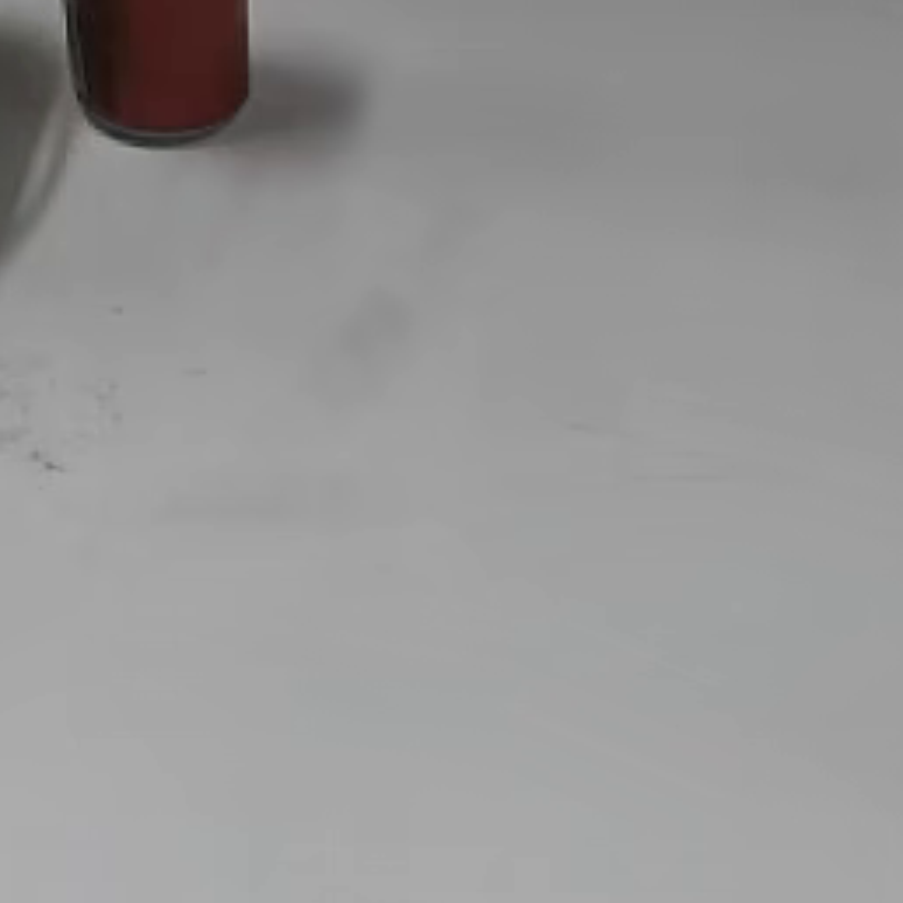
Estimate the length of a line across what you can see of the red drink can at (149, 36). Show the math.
Real size ≈ 5.3 cm
Edges: (68, 36), (246, 36)
Apparent size = 246 - 68 = 178 px
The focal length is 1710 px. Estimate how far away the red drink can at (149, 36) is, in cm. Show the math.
Depth = focal length × real size / apparent size = 1710 × 5.3 / 178 = 50.9 cm
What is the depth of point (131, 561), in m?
0.423
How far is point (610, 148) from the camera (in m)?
0.547
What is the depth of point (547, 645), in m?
0.414
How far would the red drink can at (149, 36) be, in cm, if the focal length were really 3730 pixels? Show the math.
Depth = focal length × real size / apparent size = 3730 × 5.3 / 178 = 111.1 cm
